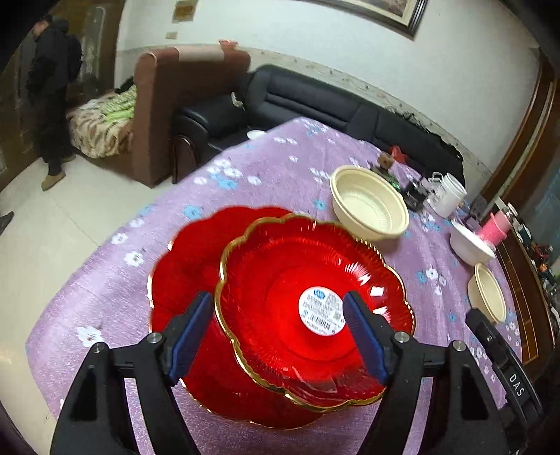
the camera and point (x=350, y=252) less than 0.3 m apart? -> yes
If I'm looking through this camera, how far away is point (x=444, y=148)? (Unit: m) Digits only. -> 1.177
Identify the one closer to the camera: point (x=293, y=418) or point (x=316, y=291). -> point (x=293, y=418)
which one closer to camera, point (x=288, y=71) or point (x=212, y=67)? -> point (x=212, y=67)
